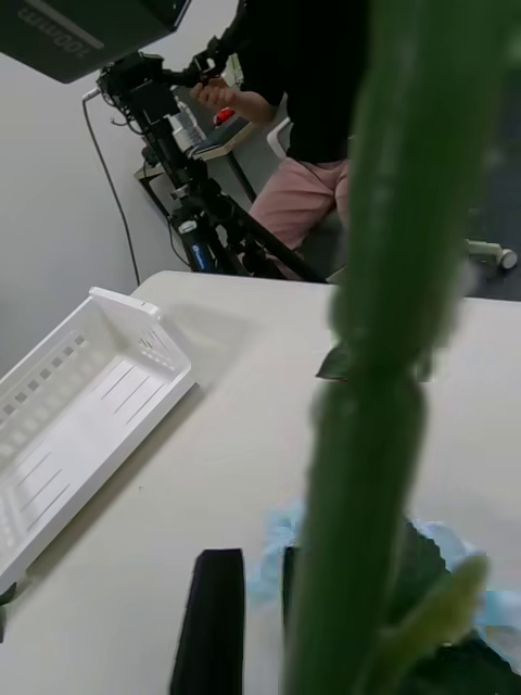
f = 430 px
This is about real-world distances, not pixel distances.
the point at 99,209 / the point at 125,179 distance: 20 centimeters
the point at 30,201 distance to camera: 188 centimeters
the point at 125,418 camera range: 61 centimeters
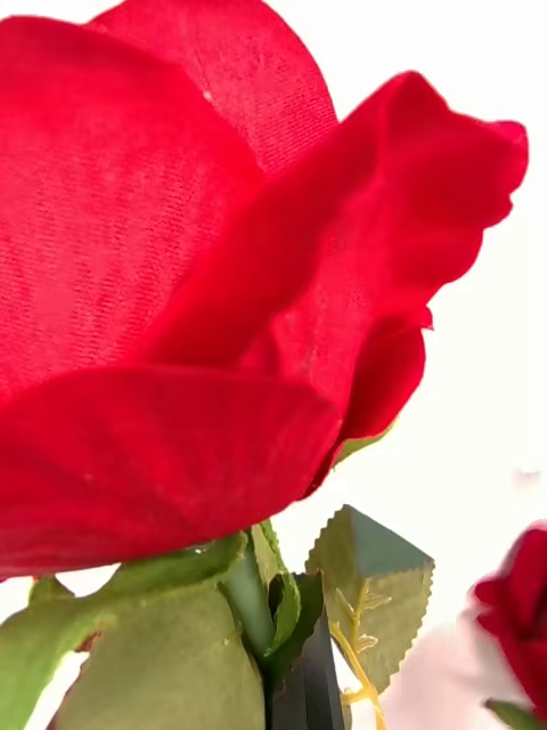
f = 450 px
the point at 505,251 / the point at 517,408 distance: 6 centimeters
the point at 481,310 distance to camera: 17 centimeters
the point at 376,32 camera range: 16 centimeters
